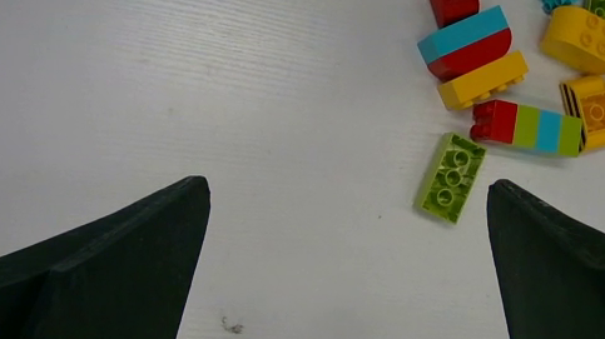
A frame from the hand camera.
If the gripper's shell got scuffed by the multi-coloured bar @ x=527, y=126, which side, right or left in the camera's view, would the scuff least likely be on? left
Would the centre of the photo get closer to the green brick @ x=450, y=178 if the green brick @ x=450, y=178 were nudged slightly leftward? yes
Suppose the planner flips the frame vertically. Which side, right or left, holds the green brick @ x=450, y=178? right
